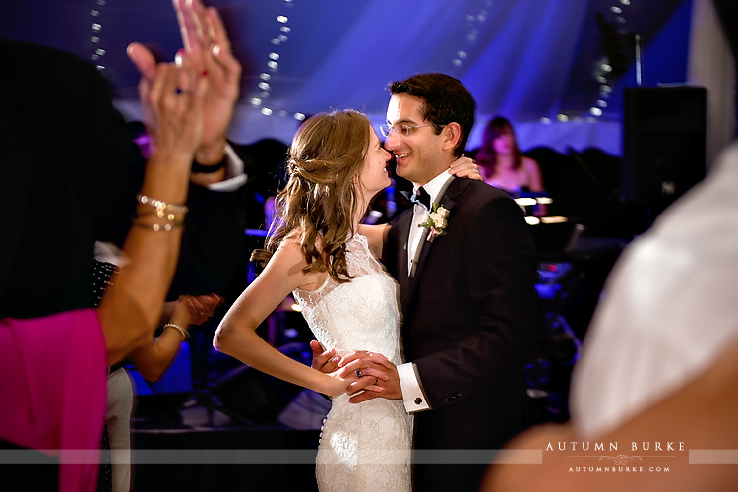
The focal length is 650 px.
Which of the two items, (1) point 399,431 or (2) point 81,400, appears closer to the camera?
(2) point 81,400

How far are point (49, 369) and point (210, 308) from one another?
5.86 feet

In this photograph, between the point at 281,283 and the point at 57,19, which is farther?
the point at 57,19

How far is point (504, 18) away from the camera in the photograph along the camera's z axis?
425 centimetres

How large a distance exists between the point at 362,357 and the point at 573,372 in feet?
9.38

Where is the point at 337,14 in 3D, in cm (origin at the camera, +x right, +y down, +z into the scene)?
(-18, -133, 373)

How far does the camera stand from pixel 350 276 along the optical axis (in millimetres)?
2146

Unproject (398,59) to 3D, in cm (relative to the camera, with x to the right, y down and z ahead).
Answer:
(18, -114, 396)

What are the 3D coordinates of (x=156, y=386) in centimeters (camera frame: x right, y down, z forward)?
(-132, 87, 405)

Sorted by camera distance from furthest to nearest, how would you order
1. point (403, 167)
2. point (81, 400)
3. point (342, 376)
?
point (403, 167)
point (342, 376)
point (81, 400)

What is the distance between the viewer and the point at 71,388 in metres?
0.95

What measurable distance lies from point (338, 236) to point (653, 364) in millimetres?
1795

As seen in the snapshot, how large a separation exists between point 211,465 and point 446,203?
2.23m

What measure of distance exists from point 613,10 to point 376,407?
3.34 m

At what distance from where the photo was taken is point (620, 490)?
38cm

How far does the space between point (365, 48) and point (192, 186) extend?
1944 millimetres

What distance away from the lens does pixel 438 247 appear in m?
2.19

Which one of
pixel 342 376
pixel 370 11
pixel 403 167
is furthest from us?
pixel 370 11

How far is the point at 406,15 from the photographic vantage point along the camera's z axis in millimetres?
3883

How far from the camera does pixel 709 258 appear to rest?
1.34 feet

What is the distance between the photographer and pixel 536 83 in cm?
465

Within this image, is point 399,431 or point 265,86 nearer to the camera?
point 399,431

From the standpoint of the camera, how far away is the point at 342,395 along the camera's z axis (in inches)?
84.4
